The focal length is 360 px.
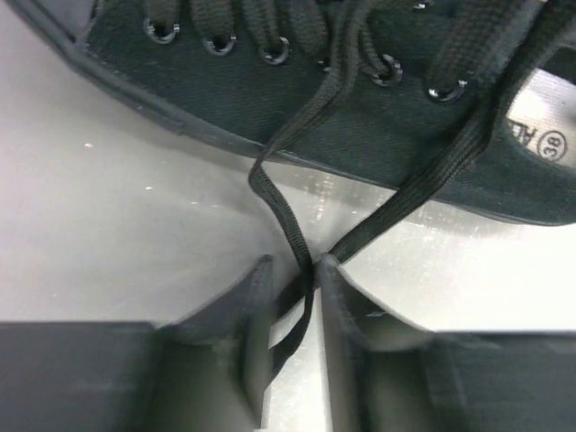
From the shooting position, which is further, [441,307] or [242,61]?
[441,307]

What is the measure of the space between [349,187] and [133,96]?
0.300ft

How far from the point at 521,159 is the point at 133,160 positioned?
13.7 cm

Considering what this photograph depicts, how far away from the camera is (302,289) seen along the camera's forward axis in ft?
0.53

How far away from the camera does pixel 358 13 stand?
0.290 feet

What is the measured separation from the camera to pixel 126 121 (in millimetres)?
142

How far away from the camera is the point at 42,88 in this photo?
136mm

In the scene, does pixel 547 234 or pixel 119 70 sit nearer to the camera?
pixel 119 70

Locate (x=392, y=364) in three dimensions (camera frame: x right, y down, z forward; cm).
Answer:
(1.2, 1.7, 4.0)

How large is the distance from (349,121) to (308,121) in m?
0.01

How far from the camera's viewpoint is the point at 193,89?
0.368 feet

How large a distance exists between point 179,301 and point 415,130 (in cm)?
11.7

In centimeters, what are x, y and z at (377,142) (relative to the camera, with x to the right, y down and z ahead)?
(2.9, -2.4, 11.5)

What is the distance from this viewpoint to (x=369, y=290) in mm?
167

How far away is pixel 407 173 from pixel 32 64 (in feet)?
0.47

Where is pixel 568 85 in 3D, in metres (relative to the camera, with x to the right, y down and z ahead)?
(0.110, -0.051, 0.138)

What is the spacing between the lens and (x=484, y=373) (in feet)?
0.10

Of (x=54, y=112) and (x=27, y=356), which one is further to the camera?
(x=54, y=112)

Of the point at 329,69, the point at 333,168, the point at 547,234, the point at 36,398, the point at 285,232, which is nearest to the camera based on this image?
the point at 36,398

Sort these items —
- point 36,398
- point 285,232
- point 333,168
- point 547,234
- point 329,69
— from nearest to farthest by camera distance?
point 36,398 < point 329,69 < point 333,168 < point 285,232 < point 547,234

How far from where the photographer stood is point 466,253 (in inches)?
6.71

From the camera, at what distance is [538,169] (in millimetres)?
104

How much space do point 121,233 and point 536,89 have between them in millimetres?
177
